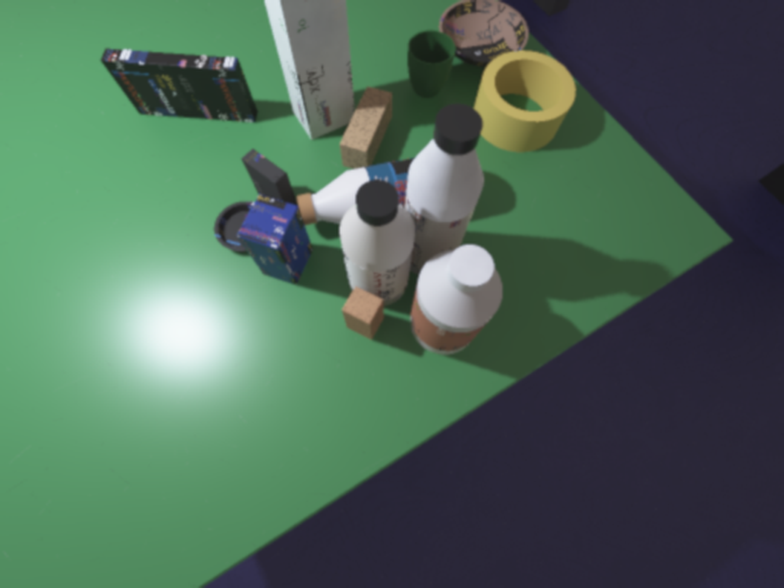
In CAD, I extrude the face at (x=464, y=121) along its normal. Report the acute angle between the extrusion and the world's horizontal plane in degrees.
90°
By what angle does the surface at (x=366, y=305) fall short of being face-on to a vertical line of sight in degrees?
1°
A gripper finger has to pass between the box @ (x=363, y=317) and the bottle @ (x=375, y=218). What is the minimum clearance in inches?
0.2in
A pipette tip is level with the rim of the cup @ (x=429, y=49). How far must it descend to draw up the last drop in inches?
1.9in
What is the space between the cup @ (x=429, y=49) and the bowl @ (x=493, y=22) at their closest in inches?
0.5in
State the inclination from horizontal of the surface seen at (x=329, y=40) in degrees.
90°
